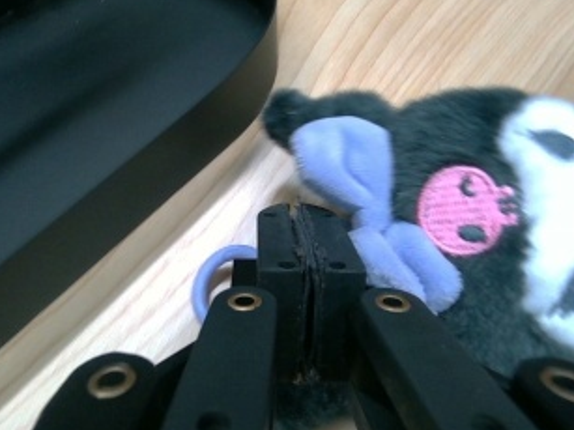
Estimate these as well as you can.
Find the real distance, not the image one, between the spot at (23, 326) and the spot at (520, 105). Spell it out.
Fifteen centimetres
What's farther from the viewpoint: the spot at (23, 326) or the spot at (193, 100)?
The spot at (193, 100)
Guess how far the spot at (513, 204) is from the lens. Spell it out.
Nine centimetres
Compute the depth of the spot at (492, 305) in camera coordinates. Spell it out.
Eight centimetres
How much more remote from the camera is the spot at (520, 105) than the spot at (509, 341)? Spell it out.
Two centimetres
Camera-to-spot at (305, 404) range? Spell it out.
Nine centimetres
